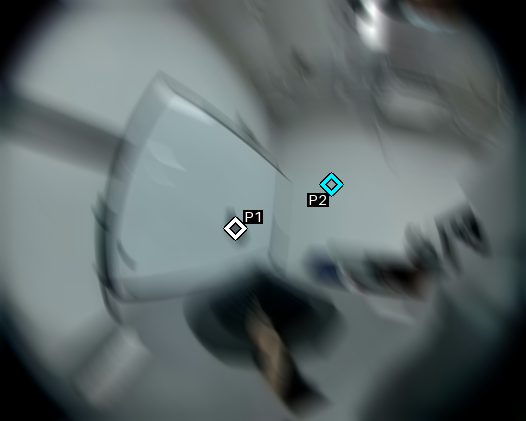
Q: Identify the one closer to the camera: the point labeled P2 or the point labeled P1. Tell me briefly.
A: the point labeled P1
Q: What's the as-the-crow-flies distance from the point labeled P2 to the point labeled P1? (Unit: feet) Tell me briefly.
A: Approximately 5.0ft.
